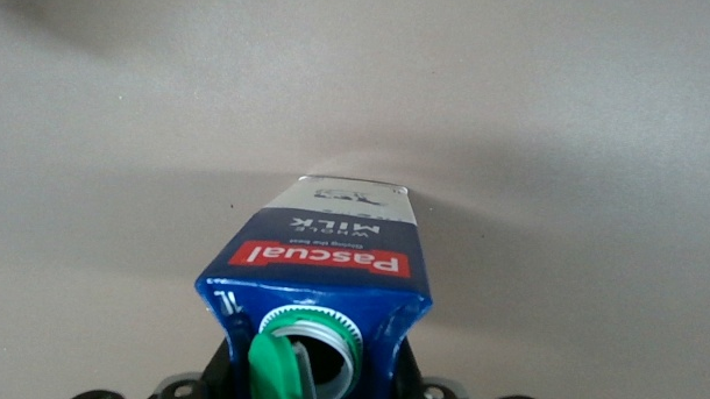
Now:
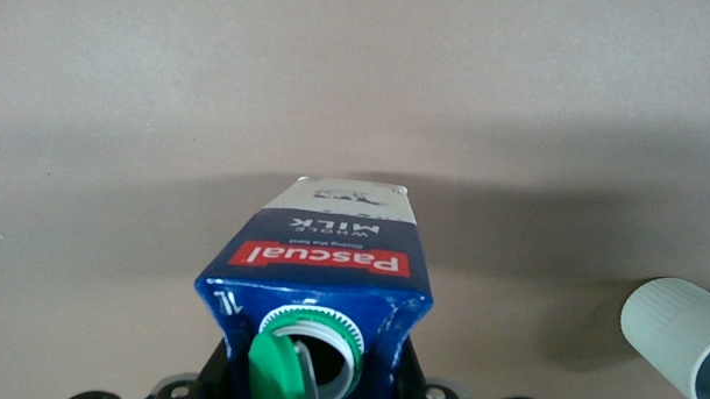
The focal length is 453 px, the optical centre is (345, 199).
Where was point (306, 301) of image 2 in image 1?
moved
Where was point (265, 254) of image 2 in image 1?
moved
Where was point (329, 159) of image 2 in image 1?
[636, 285]
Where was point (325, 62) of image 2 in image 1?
[666, 174]
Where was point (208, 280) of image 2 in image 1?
on the gripper
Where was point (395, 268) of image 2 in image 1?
moved
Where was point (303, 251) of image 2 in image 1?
moved
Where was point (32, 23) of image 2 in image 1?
[321, 68]
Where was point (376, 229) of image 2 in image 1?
moved
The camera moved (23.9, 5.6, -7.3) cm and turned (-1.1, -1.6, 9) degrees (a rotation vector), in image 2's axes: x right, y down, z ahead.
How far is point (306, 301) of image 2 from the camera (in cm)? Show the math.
In image 1: it moved, so can't triangulate
Depth by eye ~ 12.8 cm
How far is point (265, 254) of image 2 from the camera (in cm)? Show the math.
In image 1: it moved, so can't triangulate
Depth by eye ~ 14.9 cm
